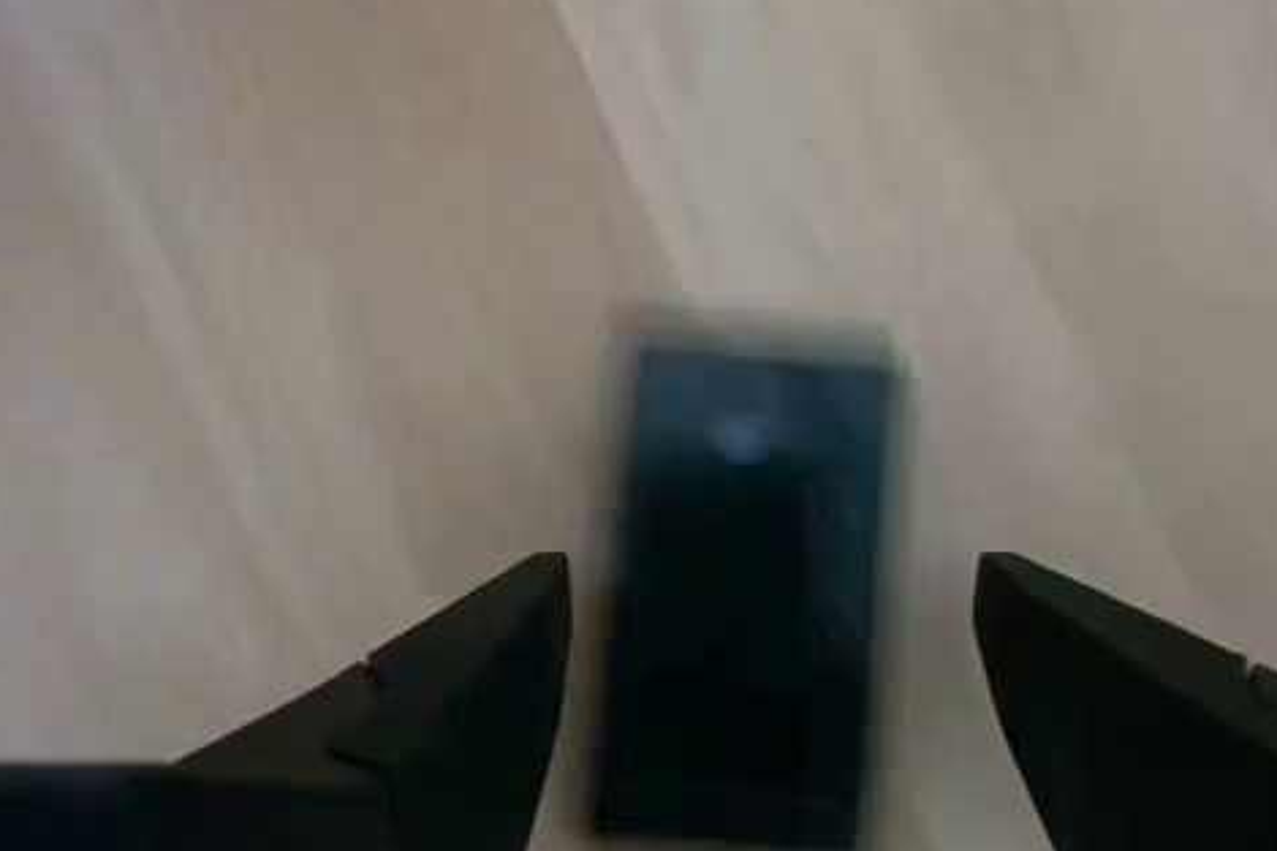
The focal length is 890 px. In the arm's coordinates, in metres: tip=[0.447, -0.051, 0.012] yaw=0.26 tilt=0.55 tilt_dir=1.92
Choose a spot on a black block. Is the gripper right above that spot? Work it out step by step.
Black block: pixel (748, 653)
Going straight down, the gripper lands at: (771, 586)
Error right in the image: about -0.003 m
Error up in the image: about -0.008 m
Image right, in the arm's axes = (cos(yaw), sin(yaw)) = (cos(0.26), sin(0.26)) = (0.966, 0.257)
Image up, in the arm's axes = (-sin(yaw), cos(yaw)) = (-0.257, 0.966)
Move = error right * image right + error up * image up = -0.003 * (0.966, 0.257) + (-0.008) * (-0.257, 0.966) = (-0.001, -0.008) m
Goal = tip + move = (0.447, -0.051) + (-0.001, -0.008) = (0.446, -0.059) m
Length of the move = sqrt((-0.001)^2 + (-0.008)^2) = 0.008 m
Lined up (within 0.02 m)? 0.008 < 0.02, so yes
